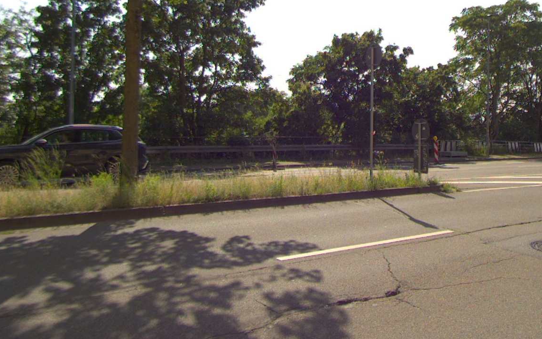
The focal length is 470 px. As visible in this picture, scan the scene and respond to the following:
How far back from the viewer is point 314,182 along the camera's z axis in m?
9.76

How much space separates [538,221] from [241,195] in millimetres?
4972

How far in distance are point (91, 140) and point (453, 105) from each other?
41.1 metres

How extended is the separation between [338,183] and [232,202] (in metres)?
2.37

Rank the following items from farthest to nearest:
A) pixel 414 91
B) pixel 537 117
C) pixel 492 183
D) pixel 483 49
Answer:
pixel 537 117
pixel 483 49
pixel 414 91
pixel 492 183

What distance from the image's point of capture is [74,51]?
69.9 ft

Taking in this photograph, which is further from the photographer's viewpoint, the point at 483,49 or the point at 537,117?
the point at 537,117

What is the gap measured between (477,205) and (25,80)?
1941cm

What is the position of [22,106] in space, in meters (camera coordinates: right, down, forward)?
(-11.17, -2.81, 22.79)

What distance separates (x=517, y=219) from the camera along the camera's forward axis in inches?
273

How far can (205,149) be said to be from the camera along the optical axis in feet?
77.2

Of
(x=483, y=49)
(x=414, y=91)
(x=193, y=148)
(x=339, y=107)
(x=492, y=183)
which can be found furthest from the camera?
(x=483, y=49)

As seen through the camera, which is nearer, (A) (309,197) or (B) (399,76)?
(A) (309,197)

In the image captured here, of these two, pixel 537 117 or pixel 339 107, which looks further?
pixel 537 117

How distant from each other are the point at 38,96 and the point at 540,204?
2146cm

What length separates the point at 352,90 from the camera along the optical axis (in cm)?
2829

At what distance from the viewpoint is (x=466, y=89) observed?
46110mm

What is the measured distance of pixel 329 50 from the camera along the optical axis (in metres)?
27.2

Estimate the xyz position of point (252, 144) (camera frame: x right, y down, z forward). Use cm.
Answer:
(-92, -125, 2455)

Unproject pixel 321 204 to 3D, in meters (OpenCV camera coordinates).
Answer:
(0.90, 0.60, 8.29)

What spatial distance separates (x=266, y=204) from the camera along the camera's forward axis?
8.34m

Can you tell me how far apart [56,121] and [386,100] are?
1900cm

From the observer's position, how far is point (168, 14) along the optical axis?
26305 millimetres
